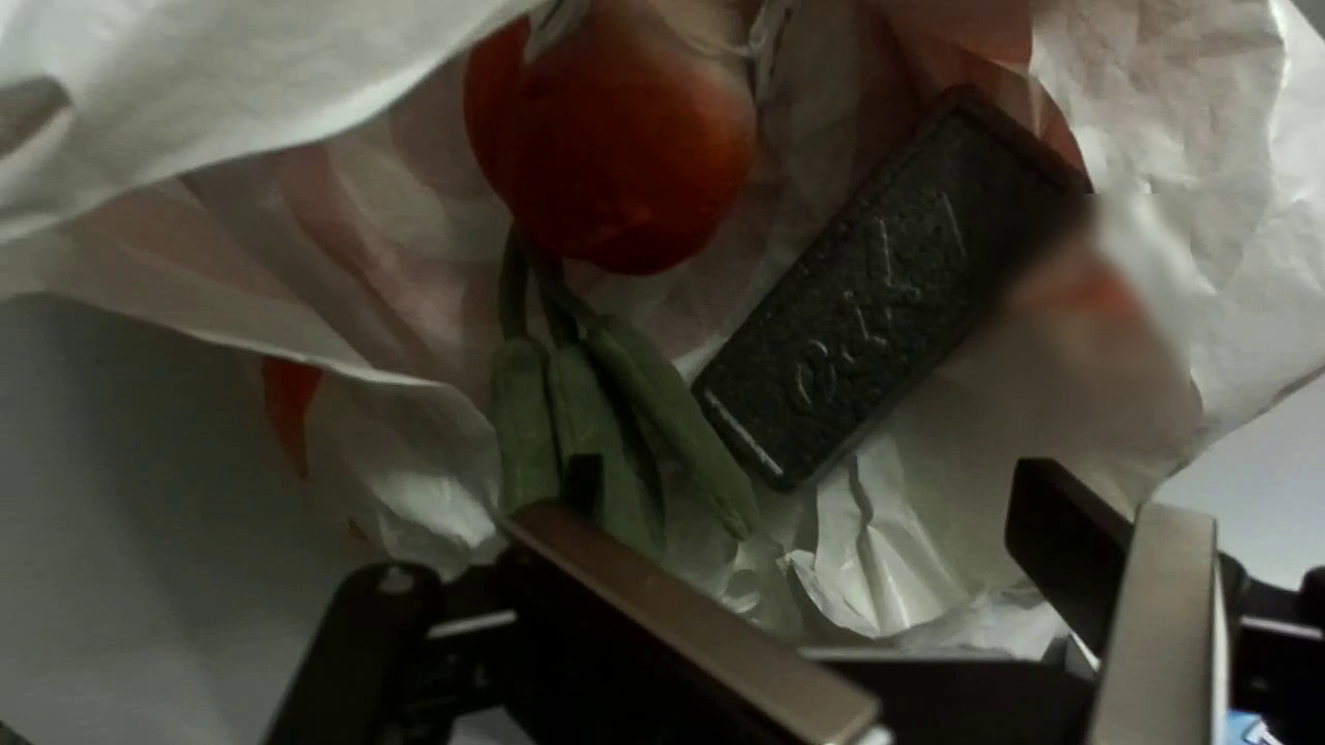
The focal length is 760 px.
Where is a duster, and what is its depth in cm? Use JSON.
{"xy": [879, 301], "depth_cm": 22.8}
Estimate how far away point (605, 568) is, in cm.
10.4
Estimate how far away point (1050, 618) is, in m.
0.21
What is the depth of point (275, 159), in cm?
24.4
